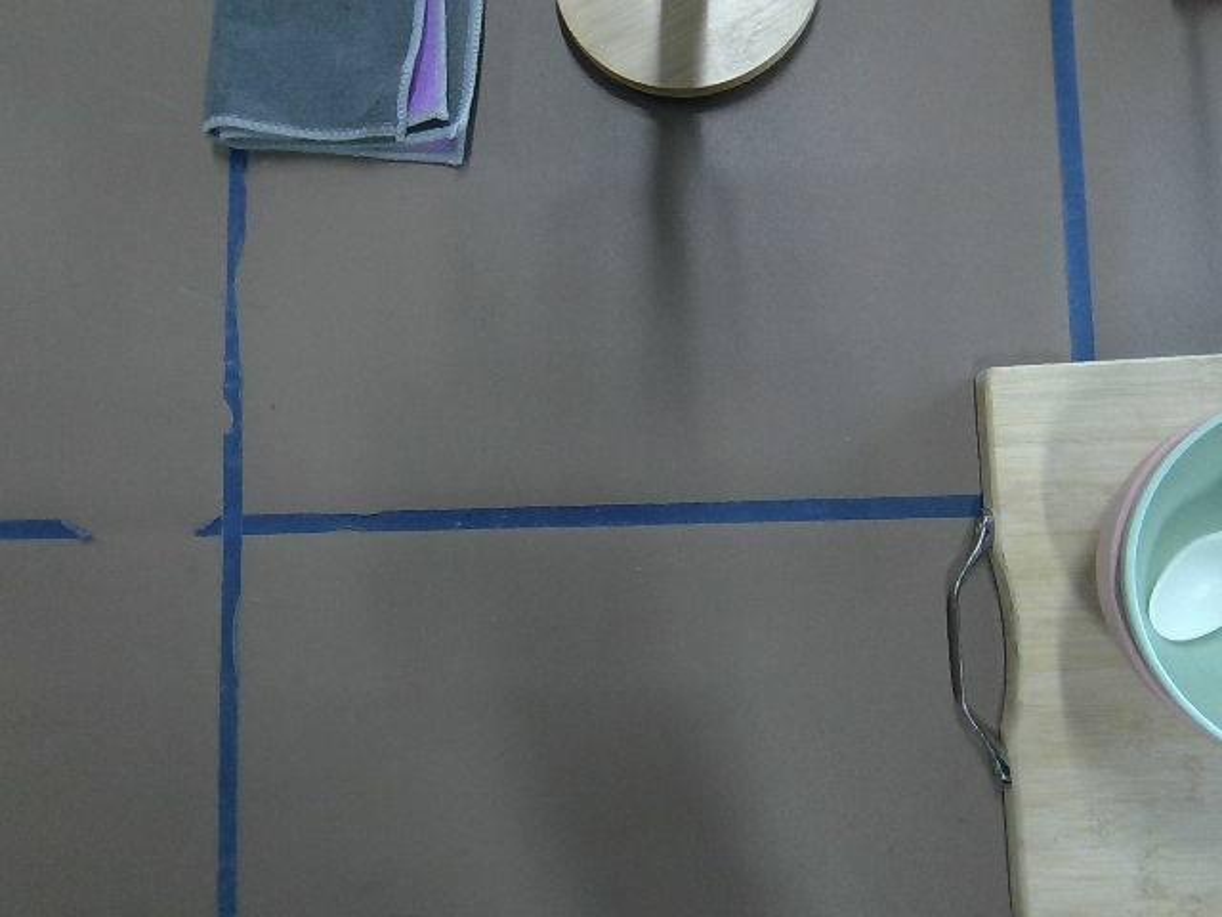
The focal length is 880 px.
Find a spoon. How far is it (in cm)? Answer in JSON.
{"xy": [1186, 600], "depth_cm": 34.2}
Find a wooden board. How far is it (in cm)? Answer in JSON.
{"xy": [659, 46], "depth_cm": 41.5}
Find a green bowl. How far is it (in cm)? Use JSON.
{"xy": [1177, 511], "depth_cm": 35.0}
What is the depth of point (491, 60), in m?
0.436
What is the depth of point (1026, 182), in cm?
40.6
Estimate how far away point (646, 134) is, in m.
0.426
